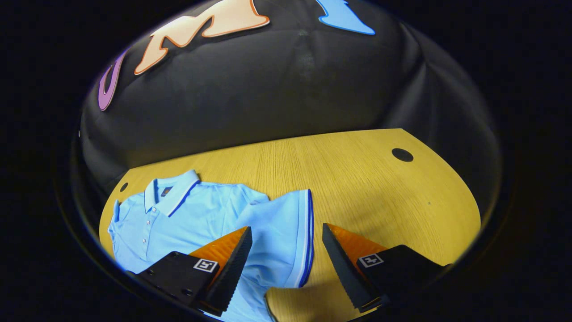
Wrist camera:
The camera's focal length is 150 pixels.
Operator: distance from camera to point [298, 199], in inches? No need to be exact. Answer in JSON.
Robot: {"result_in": 7}
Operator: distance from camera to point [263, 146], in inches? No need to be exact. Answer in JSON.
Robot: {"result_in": 13}
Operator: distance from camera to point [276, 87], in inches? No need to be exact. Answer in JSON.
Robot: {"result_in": 10}
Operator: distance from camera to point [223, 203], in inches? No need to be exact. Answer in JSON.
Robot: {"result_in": 8}
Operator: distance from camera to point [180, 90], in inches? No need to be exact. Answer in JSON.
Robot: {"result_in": 8}
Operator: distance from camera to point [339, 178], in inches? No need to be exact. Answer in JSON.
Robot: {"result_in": 9}
